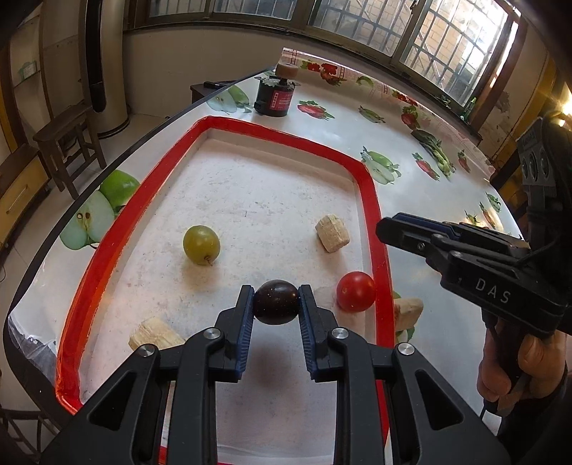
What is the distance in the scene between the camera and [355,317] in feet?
0.530

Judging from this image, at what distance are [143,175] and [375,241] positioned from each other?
231 millimetres

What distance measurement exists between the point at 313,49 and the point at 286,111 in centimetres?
109.2

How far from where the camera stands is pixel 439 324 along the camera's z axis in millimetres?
176

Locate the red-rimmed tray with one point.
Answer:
(368, 172)

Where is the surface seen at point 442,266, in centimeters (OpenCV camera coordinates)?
(8.3, 1.6, 8.6)

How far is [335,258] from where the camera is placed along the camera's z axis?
0.189 metres

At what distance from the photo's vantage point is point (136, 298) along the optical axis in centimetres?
12.6

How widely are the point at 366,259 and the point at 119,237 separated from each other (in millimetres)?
207

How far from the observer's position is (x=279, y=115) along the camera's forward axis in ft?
1.068

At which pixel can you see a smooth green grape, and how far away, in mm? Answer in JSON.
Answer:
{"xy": [201, 244], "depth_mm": 141}

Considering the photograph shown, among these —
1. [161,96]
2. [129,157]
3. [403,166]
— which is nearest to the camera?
[129,157]

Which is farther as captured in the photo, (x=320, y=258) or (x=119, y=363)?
(x=320, y=258)

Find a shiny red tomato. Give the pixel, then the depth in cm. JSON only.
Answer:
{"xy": [356, 290], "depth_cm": 14.7}

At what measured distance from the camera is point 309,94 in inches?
17.25

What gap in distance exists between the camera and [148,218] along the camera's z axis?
0.160 metres

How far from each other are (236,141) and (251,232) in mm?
130

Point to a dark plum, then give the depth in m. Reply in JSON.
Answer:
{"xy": [276, 302], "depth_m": 0.111}

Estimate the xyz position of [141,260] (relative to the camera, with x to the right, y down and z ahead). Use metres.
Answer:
(-0.100, 0.019, 0.142)

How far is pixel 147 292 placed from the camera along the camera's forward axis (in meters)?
0.131

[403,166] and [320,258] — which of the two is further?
[403,166]
